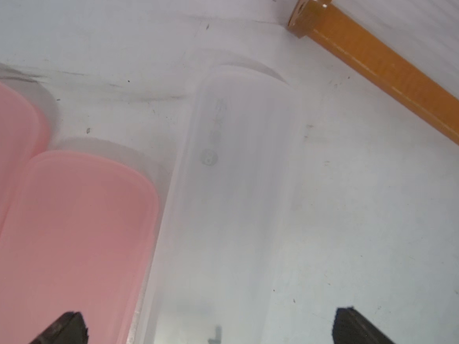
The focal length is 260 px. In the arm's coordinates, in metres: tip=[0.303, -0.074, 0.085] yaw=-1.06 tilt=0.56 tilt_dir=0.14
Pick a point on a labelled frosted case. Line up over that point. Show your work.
Labelled frosted case: at (229, 195)
Where the gripper would land: (174, 265)
Offset right in the image ≈ 0.035 m
Offset up in the image ≈ 0.040 m
Image right, in the arm's axes = (cos(yaw), sin(yaw)) = (cos(-1.06), sin(-1.06)) = (0.489, -0.872)
Image up, in the arm's axes = (-sin(yaw), cos(yaw)) = (0.872, 0.489)
Move = offset right * image right + offset up * image up = 0.035 * (0.489, -0.872) + 0.040 * (0.872, 0.489) = (0.052, -0.011) m
Target = tip + move = (0.303, -0.074) + (0.052, -0.011) = (0.355, -0.085) m
Distance to move = sqrt(0.052^2 + (-0.011)^2) = 0.053 m
Lined up before the move (within 0.02 m)? 0.053 >= 0.02, so no
